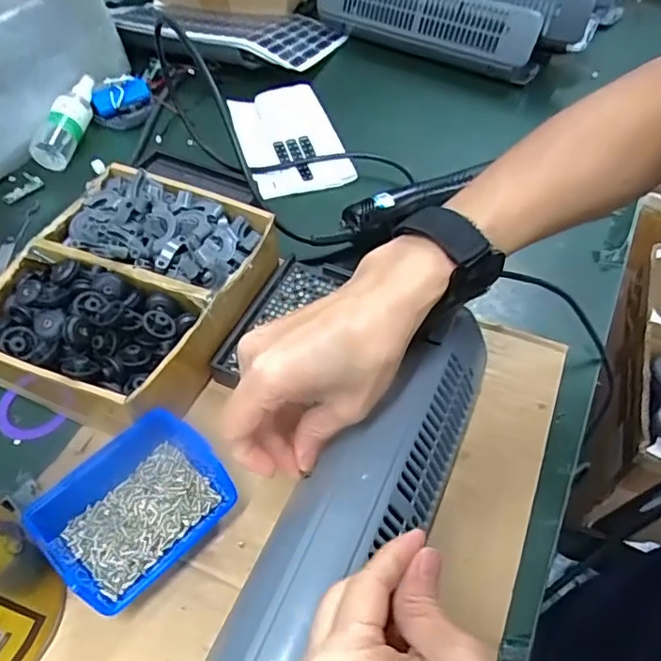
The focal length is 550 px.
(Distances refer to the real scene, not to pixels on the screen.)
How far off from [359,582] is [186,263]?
0.929 feet

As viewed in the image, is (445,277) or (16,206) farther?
(16,206)

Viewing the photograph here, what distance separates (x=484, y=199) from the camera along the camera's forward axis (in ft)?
0.99

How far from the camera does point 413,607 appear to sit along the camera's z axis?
222 millimetres

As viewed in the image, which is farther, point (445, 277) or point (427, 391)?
point (427, 391)

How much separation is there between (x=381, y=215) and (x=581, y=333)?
0.20m

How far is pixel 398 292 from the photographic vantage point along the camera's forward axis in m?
0.29

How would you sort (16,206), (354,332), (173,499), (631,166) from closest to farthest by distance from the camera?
(354,332) < (631,166) < (173,499) < (16,206)

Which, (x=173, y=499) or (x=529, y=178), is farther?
(x=173, y=499)

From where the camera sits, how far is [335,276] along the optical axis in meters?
0.48

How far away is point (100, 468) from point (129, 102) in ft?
1.60

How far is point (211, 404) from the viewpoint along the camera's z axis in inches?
16.66

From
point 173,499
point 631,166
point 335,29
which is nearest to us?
point 631,166

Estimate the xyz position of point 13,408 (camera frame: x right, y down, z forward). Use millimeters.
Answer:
(-252, 63, 425)

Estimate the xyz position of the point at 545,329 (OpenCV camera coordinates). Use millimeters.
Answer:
(180, 0, 469)

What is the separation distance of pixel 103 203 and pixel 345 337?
0.956ft

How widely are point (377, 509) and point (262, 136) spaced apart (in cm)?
54.3

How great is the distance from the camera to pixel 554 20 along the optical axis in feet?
2.30

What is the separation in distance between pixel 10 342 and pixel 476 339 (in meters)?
0.33

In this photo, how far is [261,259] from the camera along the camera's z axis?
48.4 cm

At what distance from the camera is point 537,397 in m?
0.43

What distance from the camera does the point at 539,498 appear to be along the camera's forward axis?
37.5 centimetres

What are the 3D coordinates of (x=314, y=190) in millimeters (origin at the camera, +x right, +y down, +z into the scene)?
(-18, -146, 595)
